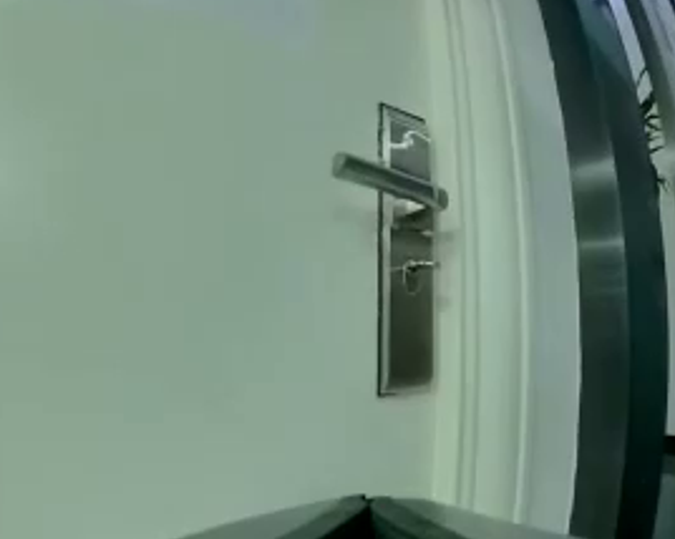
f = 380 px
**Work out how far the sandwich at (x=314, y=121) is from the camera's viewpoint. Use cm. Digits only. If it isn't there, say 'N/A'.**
N/A

